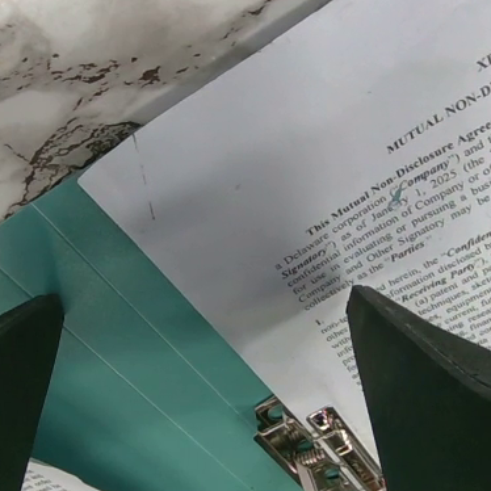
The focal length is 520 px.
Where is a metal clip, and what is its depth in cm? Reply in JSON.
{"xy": [345, 473], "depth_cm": 20.8}
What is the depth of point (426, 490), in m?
0.095
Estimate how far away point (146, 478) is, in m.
0.197
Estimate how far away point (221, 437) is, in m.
0.192
